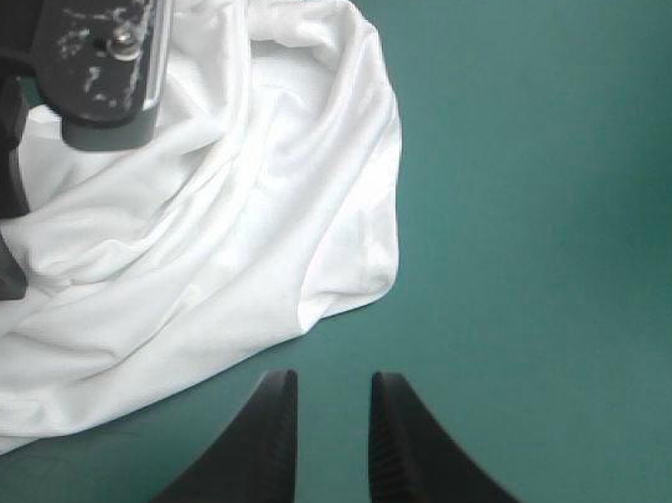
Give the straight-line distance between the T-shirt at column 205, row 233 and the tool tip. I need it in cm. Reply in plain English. The T-shirt at column 205, row 233 sits 23 cm from the gripper's fingertips.
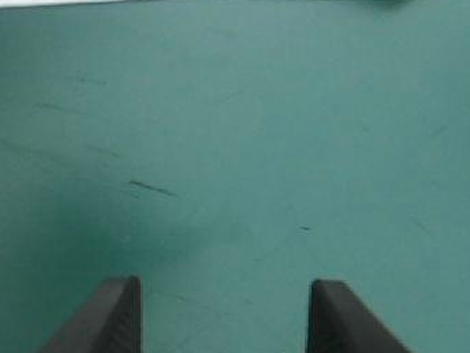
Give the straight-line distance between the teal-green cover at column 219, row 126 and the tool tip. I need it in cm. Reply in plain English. The teal-green cover at column 219, row 126 sits 20 cm from the gripper's fingertips.
